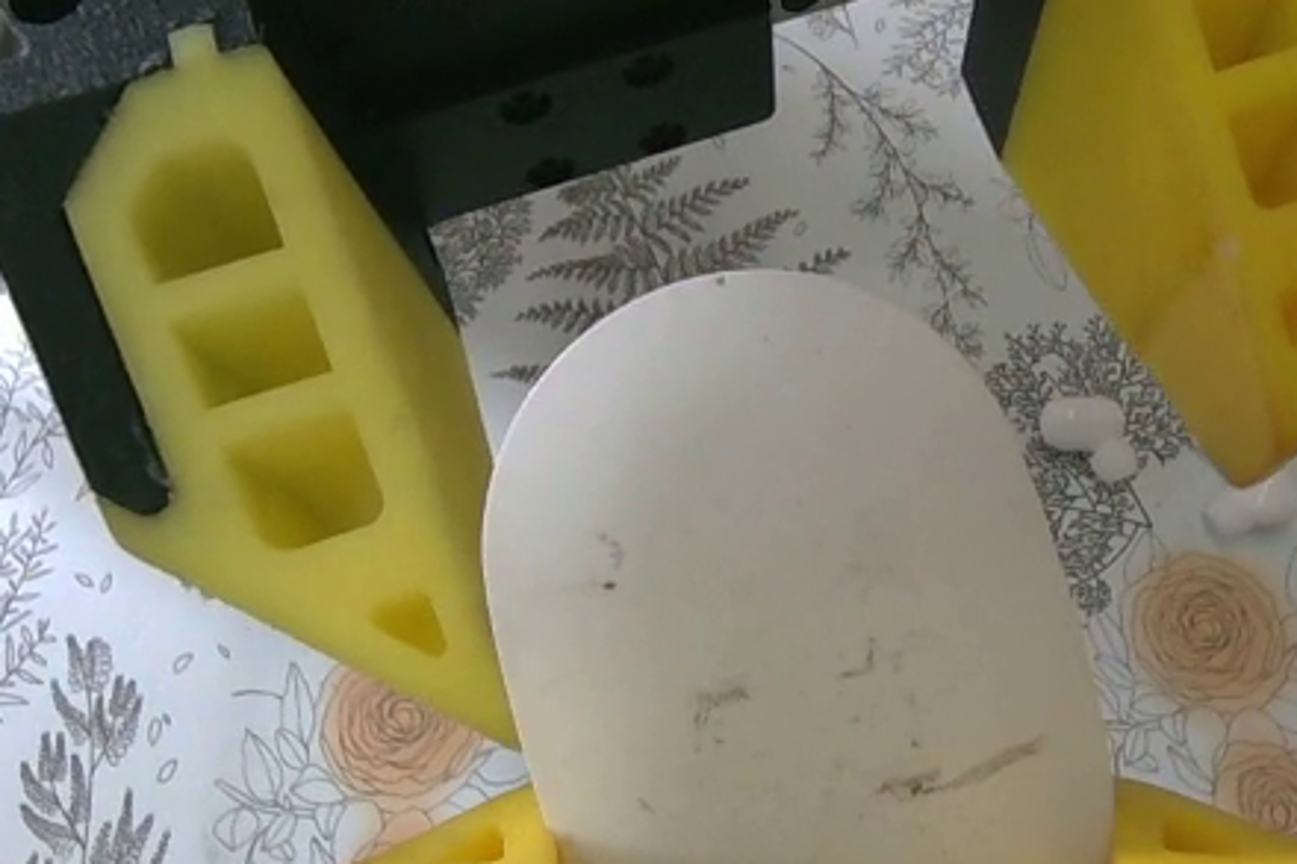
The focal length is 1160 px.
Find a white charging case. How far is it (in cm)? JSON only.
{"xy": [797, 709], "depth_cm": 7.9}
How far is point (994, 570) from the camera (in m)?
0.082
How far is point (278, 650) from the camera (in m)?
0.274
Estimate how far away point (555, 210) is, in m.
0.330
